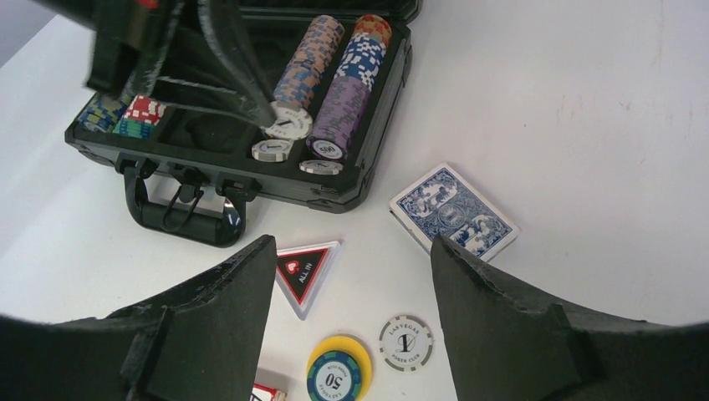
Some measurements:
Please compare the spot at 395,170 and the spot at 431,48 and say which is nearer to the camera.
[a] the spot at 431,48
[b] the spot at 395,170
b
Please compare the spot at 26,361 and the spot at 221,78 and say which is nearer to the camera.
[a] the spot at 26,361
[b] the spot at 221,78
a
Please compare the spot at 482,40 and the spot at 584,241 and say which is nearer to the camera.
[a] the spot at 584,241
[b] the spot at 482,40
a
